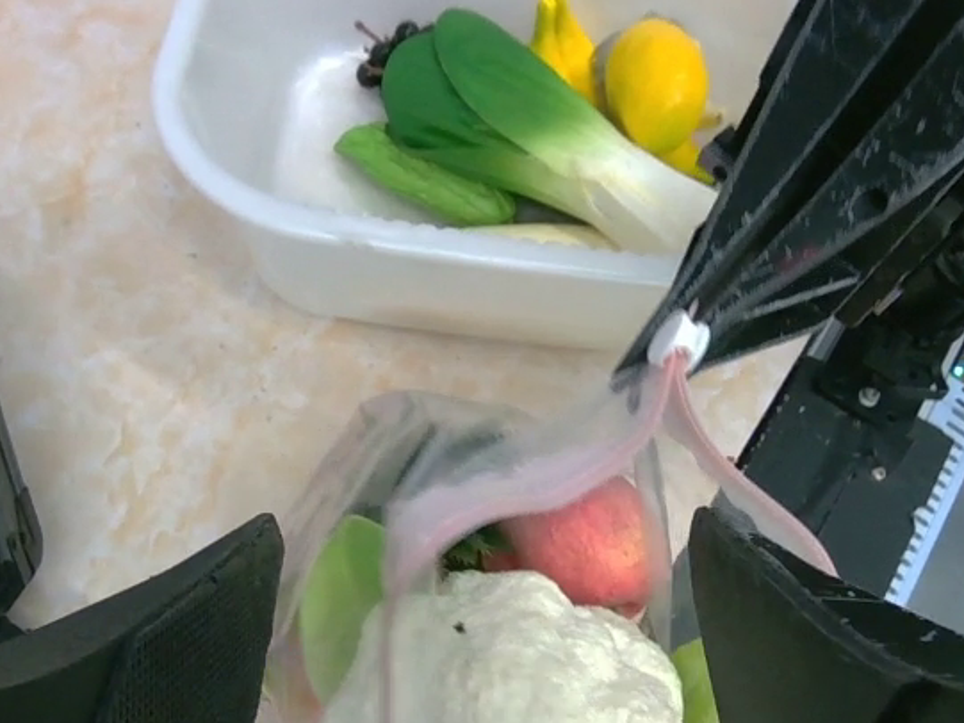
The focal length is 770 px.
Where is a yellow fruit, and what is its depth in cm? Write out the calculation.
Pixel: (653, 63)
Edges: (615, 123), (696, 43)
Size in the image = √((696 − 615)² + (123 − 43)²) = 114 px
Physical size ≈ 6.5 cm
Depth = focal length × physical size / size in the image = 770 × 6.5 / 114 = 43.9 cm
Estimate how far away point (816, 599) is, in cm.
10.3
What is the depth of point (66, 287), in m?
0.48
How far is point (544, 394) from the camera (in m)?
0.49
